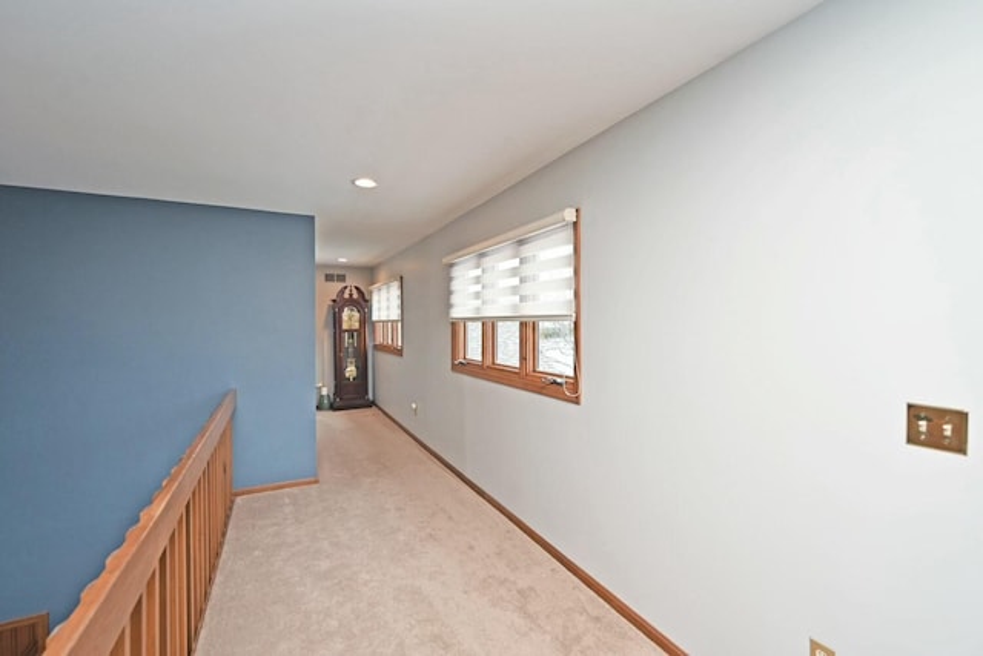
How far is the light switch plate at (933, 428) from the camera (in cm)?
115.0
